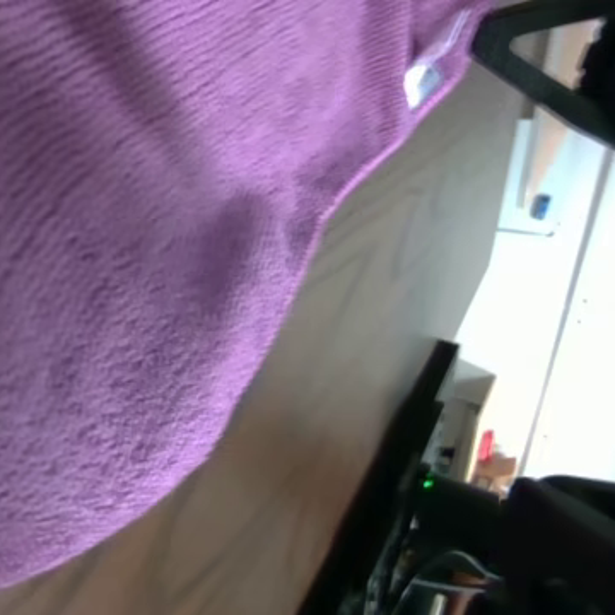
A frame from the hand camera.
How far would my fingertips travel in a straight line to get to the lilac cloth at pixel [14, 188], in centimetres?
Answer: 6
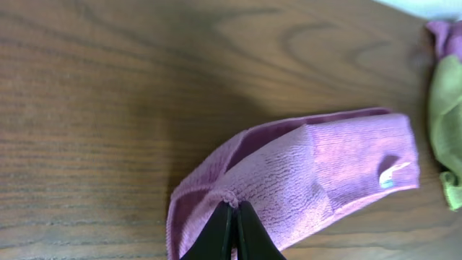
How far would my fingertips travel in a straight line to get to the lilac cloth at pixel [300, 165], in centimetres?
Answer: 10
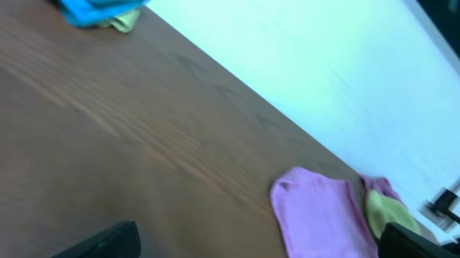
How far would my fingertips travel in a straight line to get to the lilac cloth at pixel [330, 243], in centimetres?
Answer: 41
